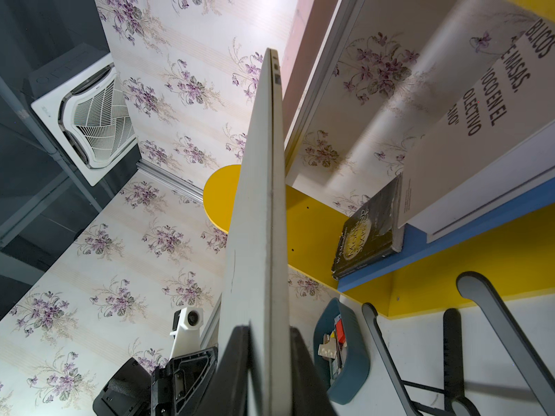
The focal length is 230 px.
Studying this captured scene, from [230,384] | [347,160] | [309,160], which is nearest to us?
[230,384]

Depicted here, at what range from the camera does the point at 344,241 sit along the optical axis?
1.931 feet

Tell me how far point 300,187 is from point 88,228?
2.528 ft

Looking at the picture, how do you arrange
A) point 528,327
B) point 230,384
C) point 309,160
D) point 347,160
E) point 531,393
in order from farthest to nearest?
point 309,160 > point 347,160 > point 528,327 > point 531,393 > point 230,384

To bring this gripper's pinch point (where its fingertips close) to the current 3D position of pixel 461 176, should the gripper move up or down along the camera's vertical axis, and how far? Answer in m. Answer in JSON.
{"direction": "up", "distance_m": 0.082}

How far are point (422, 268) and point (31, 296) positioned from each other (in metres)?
1.087

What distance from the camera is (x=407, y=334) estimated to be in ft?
1.648

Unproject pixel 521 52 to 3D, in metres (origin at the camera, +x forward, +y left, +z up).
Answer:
(0.267, -0.258, 0.155)

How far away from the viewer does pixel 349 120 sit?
518 mm

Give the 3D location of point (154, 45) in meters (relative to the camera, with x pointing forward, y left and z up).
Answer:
(0.550, 0.303, 0.373)

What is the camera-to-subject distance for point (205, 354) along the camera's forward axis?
301 millimetres

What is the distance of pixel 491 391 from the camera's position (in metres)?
0.329

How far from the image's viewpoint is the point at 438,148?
334mm

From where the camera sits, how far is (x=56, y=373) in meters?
0.615

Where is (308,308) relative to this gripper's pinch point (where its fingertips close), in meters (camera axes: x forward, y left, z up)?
(0.786, -0.117, -0.296)

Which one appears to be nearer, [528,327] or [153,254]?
[528,327]

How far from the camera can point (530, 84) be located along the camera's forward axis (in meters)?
0.234

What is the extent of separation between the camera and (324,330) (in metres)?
0.778

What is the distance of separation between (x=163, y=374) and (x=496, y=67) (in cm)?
55.6

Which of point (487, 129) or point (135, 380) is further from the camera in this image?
point (135, 380)

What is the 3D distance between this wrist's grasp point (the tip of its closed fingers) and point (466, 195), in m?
0.284

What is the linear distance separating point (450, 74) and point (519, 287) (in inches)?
12.28

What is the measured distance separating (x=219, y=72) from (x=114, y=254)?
0.676 metres

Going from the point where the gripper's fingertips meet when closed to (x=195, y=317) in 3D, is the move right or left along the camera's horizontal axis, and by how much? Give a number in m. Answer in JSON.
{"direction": "left", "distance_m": 0.131}

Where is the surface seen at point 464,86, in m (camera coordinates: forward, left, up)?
(0.402, -0.303, 0.185)

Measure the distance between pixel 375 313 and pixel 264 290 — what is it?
361 millimetres

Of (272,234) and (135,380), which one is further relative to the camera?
(135,380)
